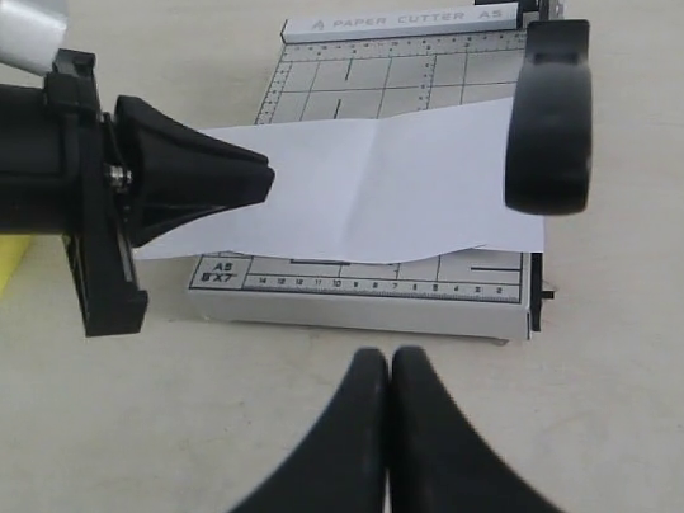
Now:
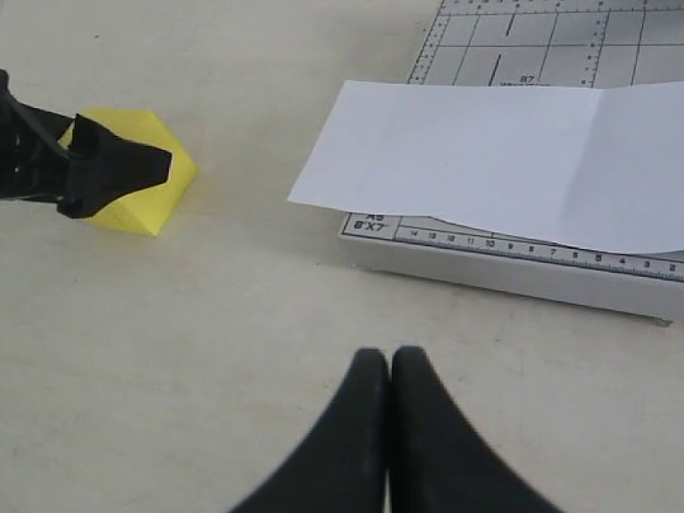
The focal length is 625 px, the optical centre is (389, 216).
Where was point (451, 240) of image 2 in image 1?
[299, 284]
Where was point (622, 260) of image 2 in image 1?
[456, 288]
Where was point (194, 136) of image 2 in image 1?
hidden
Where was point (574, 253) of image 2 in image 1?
[413, 285]
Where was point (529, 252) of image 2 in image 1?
[373, 288]
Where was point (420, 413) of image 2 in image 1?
on the gripper
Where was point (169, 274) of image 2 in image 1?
[6, 349]
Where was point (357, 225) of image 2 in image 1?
[204, 277]
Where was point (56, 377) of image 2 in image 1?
out of view
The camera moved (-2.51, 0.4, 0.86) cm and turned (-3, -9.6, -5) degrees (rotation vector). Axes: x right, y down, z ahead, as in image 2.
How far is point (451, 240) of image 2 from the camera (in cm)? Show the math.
Same point in image 1: (299, 284)
Lens distortion: small
Corrected for the turn = (299, 284) rotated by (3, 9.6, 5) degrees = (400, 247)
Disparity in x = 400 - 451 = -51 px
Pixels from centre = 400 - 389 = 11 px
Depth = (focal length * move right - pixels from centre * move ahead) / disparity = (625 * (-2.51) - 11 * 0.86) / (-51) = (-1568.75 - 9.46) / (-51) = -1578.21 / (-51) = 30.9 cm
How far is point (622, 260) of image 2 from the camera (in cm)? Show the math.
Same point in image 1: (456, 288)
Lens distortion: small
Corrected for the turn = (456, 288) rotated by (3, 9.6, 5) degrees = (559, 267)
Disparity in x = 559 - 622 = -63 px
Pixels from centre = 559 - 389 = 170 px
Depth = (focal length * move right - pixels from centre * move ahead) / disparity = (625 * (-2.51) - 170 * 0.86) / (-63) = (-1568.75 - 146.2) / (-63) = -1714.95 / (-63) = 27.2 cm
